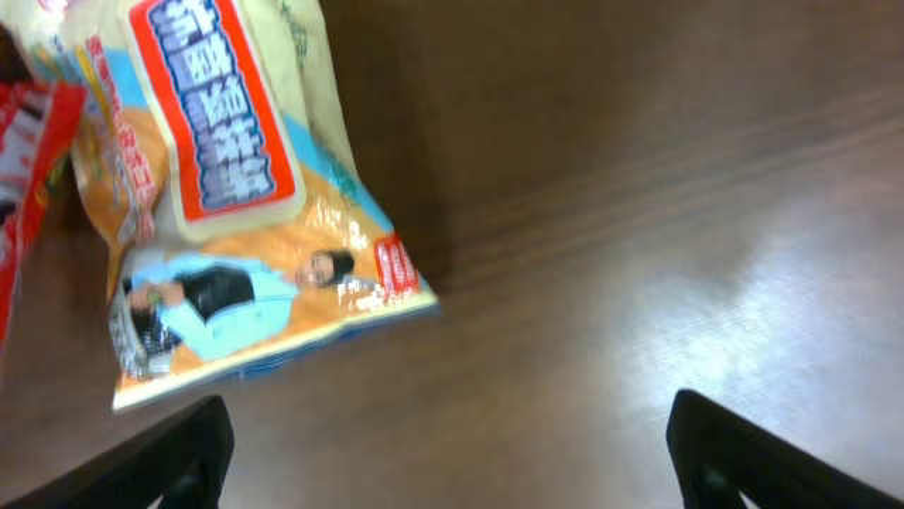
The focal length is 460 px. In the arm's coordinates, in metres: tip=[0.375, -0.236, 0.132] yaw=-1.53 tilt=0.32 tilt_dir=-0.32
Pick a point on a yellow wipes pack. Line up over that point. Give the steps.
Yellow wipes pack: at (262, 266)
Where the gripper would land: (420, 292)
Error right in the picture ≈ -0.061 m
Error up in the picture ≈ 0.018 m
Picture right, in the arm's axes = (cos(yaw), sin(yaw)) = (cos(-1.53), sin(-1.53)) = (0.041, -0.999)
Picture up, in the arm's axes = (-sin(yaw), cos(yaw)) = (0.999, 0.041)
Move = error right · picture right + error up · picture up = -0.061 · (0.041, -0.999) + 0.018 · (0.999, 0.041) = (0.015, 0.062) m
Target = tip + move = (0.375, -0.236) + (0.015, 0.062) = (0.390, -0.174) m
Distance to move = √(0.015² + 0.062²) = 0.064 m
Already lined up (within 0.02 m)? 0.064 ≥ 0.02, so no
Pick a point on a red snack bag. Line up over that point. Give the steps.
Red snack bag: at (38, 108)
Where the gripper would land: (420, 292)
Error right in the picture ≈ -0.141 m
Error up in the picture ≈ 0.075 m
Picture right, in the arm's axes = (cos(yaw), sin(yaw)) = (cos(-1.53), sin(-1.53)) = (0.041, -0.999)
Picture up, in the arm's axes = (-sin(yaw), cos(yaw)) = (0.999, 0.041)
Move = error right · picture right + error up · picture up = -0.141 · (0.041, -0.999) + 0.075 · (0.999, 0.041) = (0.069, 0.144) m
Target = tip + move = (0.375, -0.236) + (0.069, 0.144) = (0.444, -0.092) m
Distance to move = √(0.069² + 0.144²) = 0.160 m
Already lined up (within 0.02 m)? 0.160 ≥ 0.02, so no
